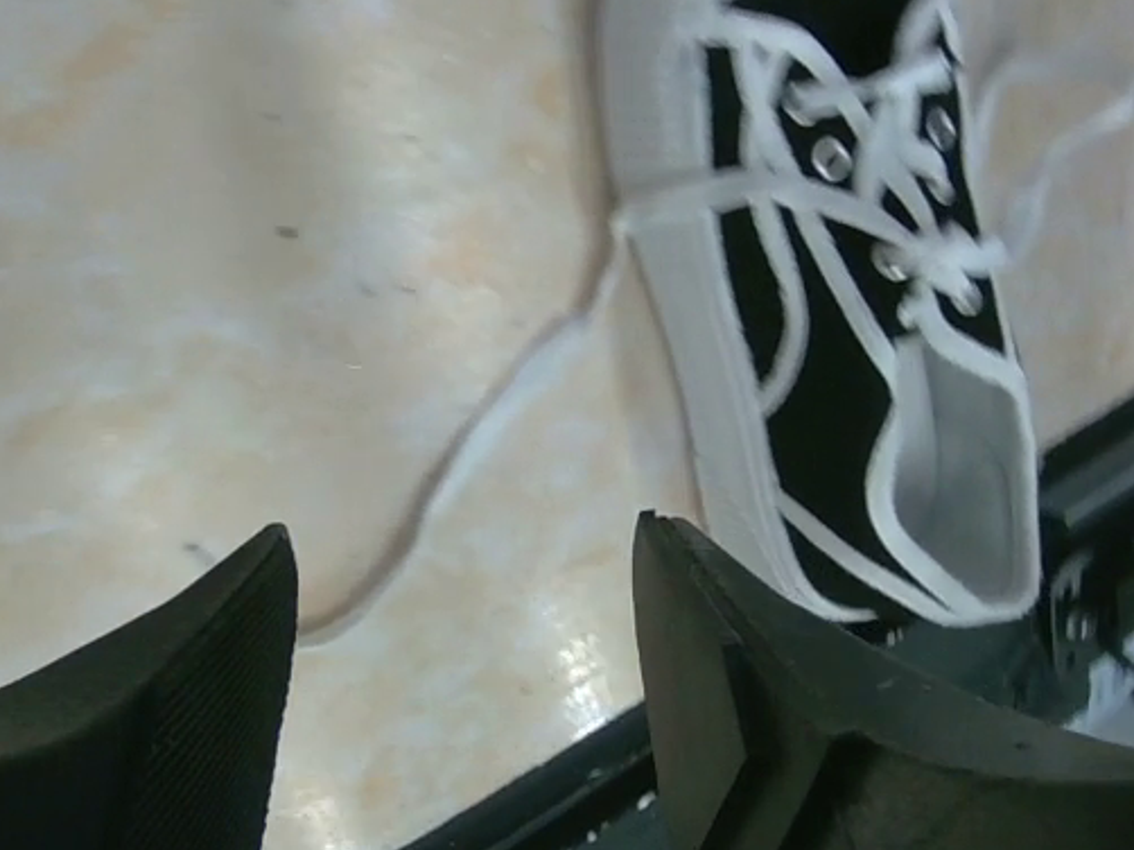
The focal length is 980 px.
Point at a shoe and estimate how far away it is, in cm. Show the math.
Position in the image: (782, 93)
Endpoints: (649, 288), (974, 211)
Span in the image = √((974 − 649)² + (288 − 211)²) = 334 px
Actual span ≈ 8.8 cm
Distance = focal length × actual span ÷ span in the image = 980 × 8.8 ÷ 334 = 25.8 cm
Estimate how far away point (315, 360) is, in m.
0.258
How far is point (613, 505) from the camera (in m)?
0.315
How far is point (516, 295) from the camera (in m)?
0.278
